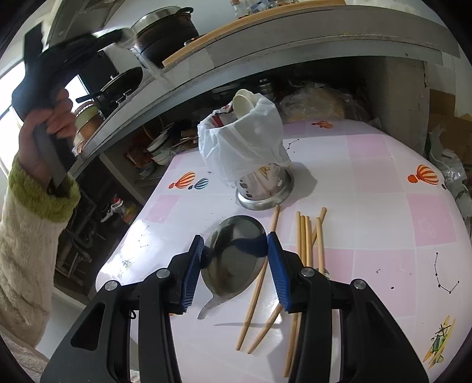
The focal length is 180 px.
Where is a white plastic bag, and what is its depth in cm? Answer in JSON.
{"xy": [242, 141], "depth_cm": 23.1}
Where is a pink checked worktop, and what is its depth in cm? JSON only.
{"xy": [383, 188], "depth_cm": 23.0}
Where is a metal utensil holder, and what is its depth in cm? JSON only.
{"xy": [262, 185], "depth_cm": 30.0}
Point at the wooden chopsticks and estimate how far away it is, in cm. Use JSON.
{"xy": [306, 232], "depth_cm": 24.1}
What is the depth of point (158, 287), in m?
0.064
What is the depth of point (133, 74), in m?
0.692
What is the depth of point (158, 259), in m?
0.341
